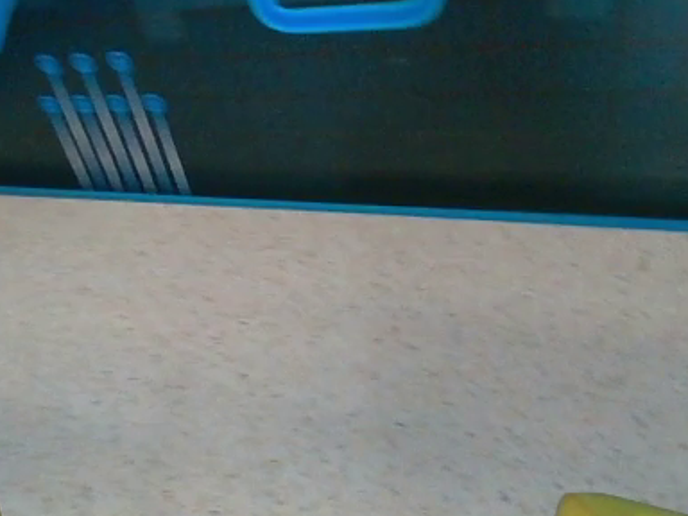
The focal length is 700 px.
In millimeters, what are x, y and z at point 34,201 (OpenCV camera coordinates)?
(-300, -55, 653)

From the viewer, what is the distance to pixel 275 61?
20.55 inches

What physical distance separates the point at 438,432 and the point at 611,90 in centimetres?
24.8

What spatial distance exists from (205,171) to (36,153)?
184 millimetres

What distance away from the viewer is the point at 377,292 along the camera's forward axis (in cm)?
50.0

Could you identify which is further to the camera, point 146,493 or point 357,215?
point 357,215

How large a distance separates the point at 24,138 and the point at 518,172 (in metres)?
0.456

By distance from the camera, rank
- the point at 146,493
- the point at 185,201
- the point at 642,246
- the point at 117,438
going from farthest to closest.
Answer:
the point at 185,201, the point at 642,246, the point at 117,438, the point at 146,493

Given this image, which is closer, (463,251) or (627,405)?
(627,405)

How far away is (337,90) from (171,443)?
279 millimetres

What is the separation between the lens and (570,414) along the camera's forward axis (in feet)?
1.345

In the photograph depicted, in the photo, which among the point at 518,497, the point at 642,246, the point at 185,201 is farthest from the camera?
the point at 185,201

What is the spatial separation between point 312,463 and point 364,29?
0.289 m

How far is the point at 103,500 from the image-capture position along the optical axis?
40.7 cm

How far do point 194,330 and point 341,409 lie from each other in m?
0.131

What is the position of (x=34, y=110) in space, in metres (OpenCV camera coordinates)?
(-0.284, -0.137, 0.621)

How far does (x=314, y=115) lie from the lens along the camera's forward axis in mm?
547

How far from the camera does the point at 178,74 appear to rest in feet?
1.811

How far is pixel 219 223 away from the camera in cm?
58.4

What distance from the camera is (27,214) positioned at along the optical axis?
639 millimetres

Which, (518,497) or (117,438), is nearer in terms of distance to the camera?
(518,497)

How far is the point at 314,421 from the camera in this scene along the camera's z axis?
42.9 cm

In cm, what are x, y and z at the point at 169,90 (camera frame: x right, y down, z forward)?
(-14.3, -13.7, 56.6)
